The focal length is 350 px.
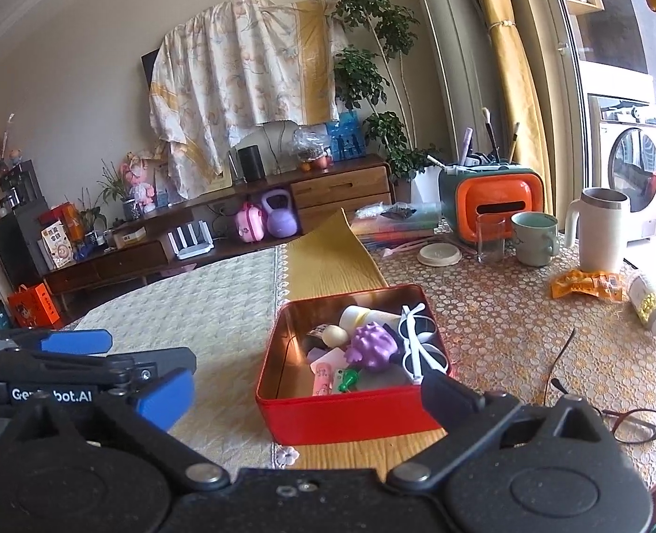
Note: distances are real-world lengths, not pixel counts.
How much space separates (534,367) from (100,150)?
2.625 m

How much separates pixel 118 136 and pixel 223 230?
1022 mm

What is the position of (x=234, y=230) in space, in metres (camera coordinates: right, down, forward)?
(-0.591, -0.234, 2.179)

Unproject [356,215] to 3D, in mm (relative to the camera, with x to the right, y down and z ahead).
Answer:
(63, -113, 777)

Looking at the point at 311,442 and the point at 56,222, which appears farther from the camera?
the point at 56,222

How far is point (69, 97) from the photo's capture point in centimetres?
180.8

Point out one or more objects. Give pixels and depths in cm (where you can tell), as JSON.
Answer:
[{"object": "green mug", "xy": [536, 239], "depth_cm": 50.1}, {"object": "purple spiky toy", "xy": [373, 341], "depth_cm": 33.1}, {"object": "red tin box", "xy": [345, 421], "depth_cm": 29.3}, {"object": "glass", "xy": [491, 239]}, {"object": "orange holder", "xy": [491, 204], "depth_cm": 58.1}, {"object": "toppled jar", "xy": [651, 303]}]

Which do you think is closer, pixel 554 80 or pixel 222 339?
pixel 222 339

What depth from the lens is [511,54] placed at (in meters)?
1.230

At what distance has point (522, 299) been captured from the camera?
0.455 meters

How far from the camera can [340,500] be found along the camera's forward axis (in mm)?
48

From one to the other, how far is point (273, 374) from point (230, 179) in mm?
1890

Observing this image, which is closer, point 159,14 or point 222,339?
point 222,339

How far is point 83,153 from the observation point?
78.41 inches

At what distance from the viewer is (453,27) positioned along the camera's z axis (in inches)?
53.79

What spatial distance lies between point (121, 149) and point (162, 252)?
0.815 meters

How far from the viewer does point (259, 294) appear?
640mm

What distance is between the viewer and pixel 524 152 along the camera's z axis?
138.8 cm
